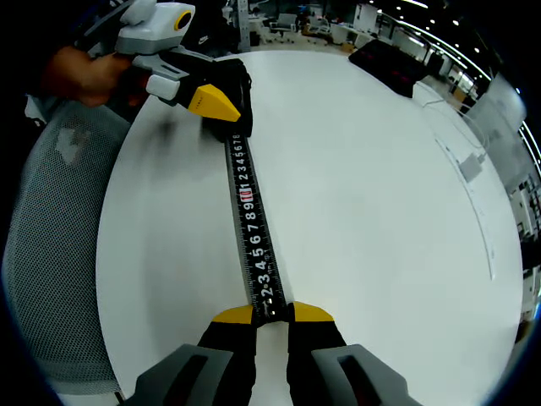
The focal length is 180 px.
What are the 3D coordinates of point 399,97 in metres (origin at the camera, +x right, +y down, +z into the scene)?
(0.279, -0.259, 0.255)

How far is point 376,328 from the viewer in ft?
0.36

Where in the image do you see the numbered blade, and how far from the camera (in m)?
[252,239], 0.123 m

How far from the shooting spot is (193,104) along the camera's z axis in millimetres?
133

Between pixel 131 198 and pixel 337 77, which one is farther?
pixel 337 77

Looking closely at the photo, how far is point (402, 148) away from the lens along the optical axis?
188 mm

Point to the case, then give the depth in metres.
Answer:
(230, 95), 0.147 metres

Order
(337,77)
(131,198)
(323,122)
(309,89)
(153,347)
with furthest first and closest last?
(337,77), (309,89), (323,122), (131,198), (153,347)

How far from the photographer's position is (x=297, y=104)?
0.696 ft

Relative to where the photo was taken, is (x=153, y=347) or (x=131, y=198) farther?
(x=131, y=198)

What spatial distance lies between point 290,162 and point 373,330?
0.17 metres

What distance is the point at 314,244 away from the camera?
141mm

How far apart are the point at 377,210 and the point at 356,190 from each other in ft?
0.09

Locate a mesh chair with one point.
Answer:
[51, 254]

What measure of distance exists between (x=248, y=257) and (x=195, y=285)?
0.06 meters

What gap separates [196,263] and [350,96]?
319 millimetres

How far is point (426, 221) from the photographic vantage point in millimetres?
148

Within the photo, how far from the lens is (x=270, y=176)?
0.17m

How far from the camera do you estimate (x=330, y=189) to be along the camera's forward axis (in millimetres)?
161

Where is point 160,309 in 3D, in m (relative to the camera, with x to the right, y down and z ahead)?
(-0.098, 0.083, 0.118)
